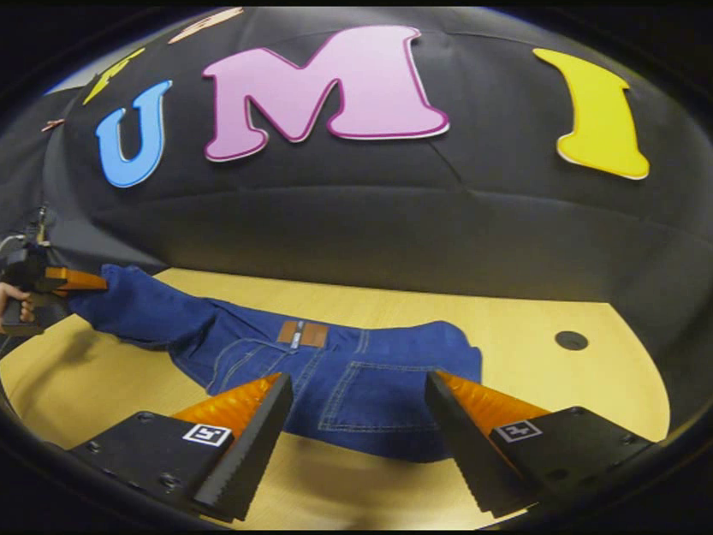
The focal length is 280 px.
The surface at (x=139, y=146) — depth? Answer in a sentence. The distance between the lens and the surface at (x=139, y=146) is 44.1 cm.
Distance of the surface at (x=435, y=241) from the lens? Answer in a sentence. The picture puts the surface at (x=435, y=241) at a depth of 42.3 cm.
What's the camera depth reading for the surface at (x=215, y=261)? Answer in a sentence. The z-distance from the camera to the surface at (x=215, y=261) is 60.7 cm.
